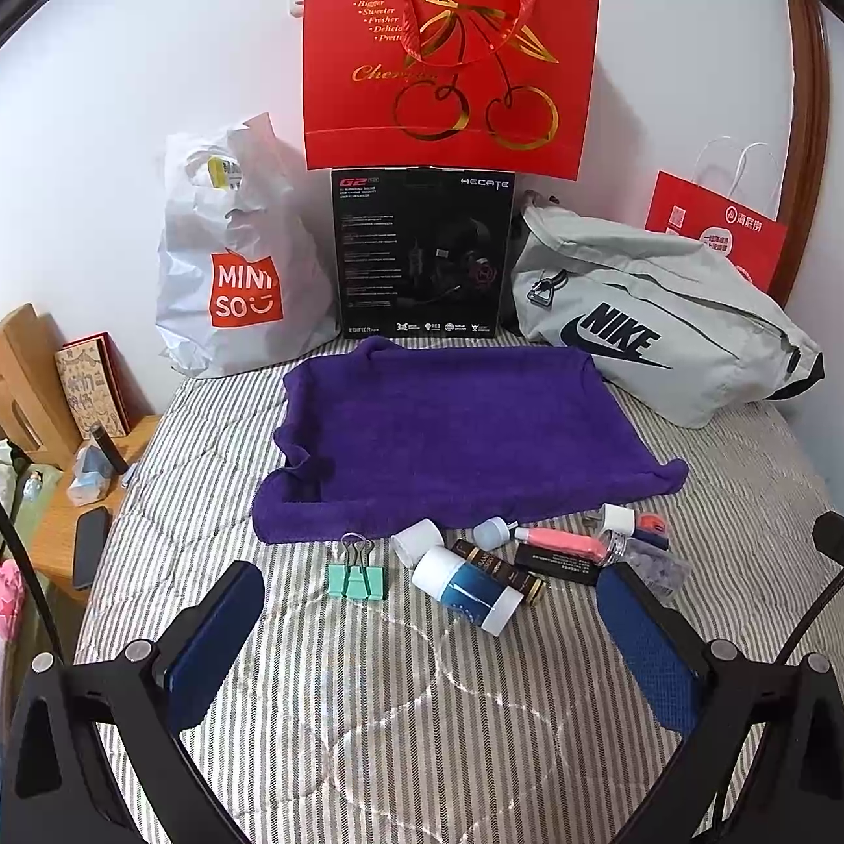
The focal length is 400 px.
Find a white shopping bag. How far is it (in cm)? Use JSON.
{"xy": [230, 260], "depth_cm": 34.3}
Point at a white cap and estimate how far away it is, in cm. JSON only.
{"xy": [416, 541], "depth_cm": 28.5}
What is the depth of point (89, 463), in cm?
50.5
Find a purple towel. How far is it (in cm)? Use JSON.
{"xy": [457, 429], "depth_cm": 39.4}
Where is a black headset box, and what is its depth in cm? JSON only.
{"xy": [424, 254], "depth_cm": 43.1}
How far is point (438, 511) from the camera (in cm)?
30.3
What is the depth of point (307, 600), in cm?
27.5
